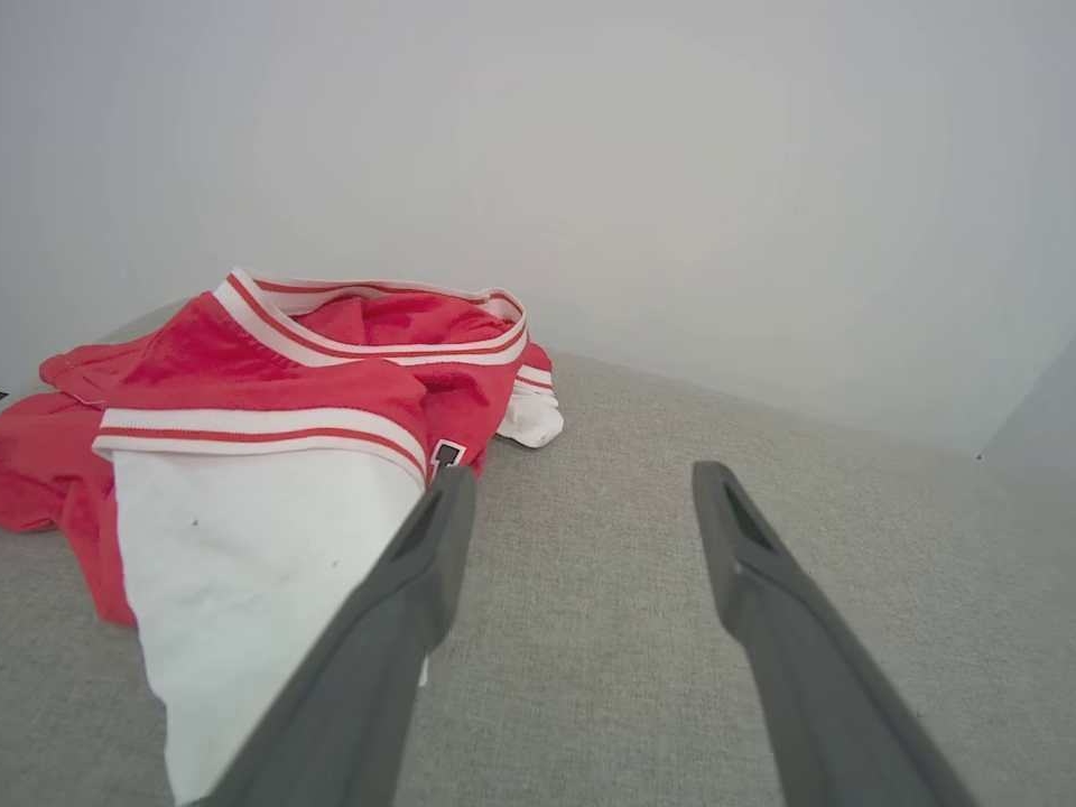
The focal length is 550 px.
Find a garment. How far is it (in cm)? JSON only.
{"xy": [307, 390], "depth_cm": 21.1}
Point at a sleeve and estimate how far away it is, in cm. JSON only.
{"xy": [531, 424], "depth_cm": 31.7}
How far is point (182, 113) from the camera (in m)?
0.500
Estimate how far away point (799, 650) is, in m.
0.064
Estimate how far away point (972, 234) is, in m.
0.588
